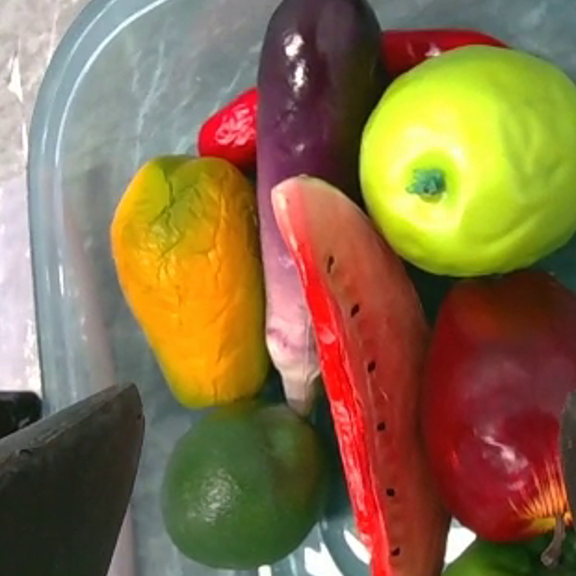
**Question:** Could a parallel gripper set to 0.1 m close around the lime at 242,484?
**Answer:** Yes.

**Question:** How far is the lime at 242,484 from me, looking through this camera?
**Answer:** Roughly 11.0 in.

